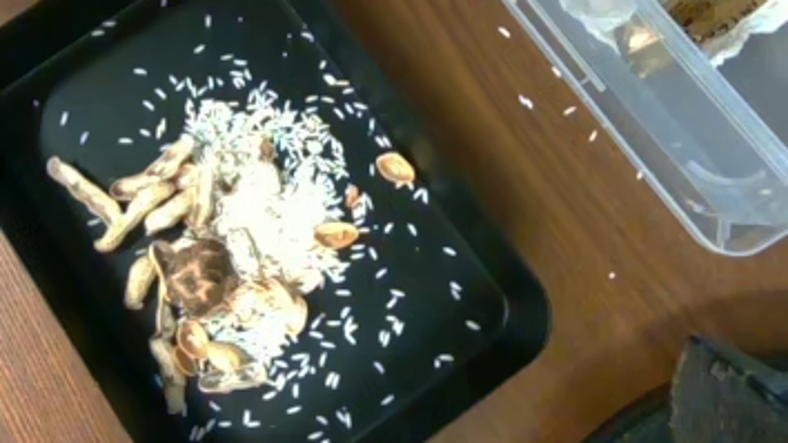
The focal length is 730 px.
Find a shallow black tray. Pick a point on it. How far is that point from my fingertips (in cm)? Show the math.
Where the fingertips would meet: pixel (319, 380), depth ≈ 9.5 cm
Shallow black tray: pixel (50, 92), depth ≈ 38.4 cm
Ahead = object depth - fingertip depth = 38.4 - 9.5 = 28.9 cm
Right of the fingertips ≈ -14.6 cm
Down from the fingertips ≈ -5.1 cm
Straight-line distance = √(ahead² + right² + down²) = √(28.9² + (-14.6)² + (-5.1)²) = 32.8 cm
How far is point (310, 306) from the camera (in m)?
0.36
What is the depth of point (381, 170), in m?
0.37
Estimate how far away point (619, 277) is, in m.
0.37
